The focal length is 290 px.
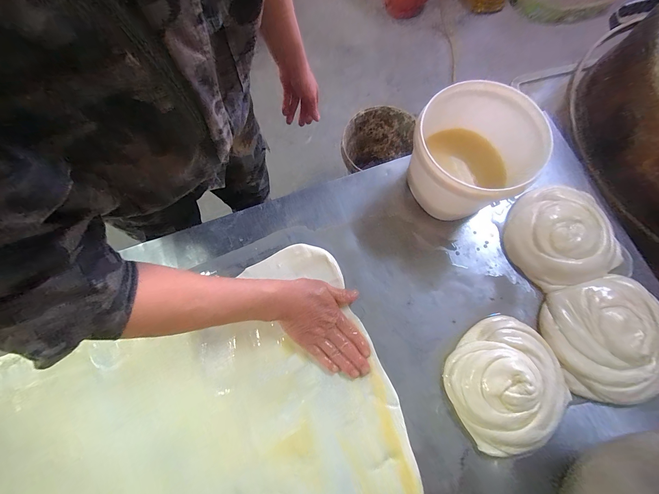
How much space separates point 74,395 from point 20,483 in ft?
0.439

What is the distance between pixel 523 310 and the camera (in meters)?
0.494

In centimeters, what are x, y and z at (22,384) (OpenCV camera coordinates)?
(-52.6, 23.6, 51.1)

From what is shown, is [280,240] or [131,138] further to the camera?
[280,240]

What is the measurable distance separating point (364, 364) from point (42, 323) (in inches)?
15.35

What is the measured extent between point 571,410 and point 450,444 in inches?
7.79

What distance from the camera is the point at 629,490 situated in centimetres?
33.1

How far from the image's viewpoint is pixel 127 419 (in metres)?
0.488

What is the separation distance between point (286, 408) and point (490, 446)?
318 mm

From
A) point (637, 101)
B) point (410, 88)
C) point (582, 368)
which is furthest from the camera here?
point (410, 88)

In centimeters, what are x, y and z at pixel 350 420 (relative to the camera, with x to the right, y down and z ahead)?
(3.4, 27.6, 46.4)

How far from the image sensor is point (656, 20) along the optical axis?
528mm

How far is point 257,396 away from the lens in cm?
48.4

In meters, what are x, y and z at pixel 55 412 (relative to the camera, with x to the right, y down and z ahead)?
(-0.456, 0.276, 0.497)

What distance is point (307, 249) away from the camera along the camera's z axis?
20.60 inches

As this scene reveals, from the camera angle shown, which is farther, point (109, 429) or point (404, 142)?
point (404, 142)

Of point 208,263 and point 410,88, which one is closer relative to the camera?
point 208,263

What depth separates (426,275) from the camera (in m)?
0.519

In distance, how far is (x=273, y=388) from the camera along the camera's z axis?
486 millimetres

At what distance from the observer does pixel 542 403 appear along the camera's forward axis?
41.6 centimetres

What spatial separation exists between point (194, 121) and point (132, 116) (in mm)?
46

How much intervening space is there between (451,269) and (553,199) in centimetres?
23.0

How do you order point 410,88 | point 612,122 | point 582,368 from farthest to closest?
1. point 410,88
2. point 612,122
3. point 582,368
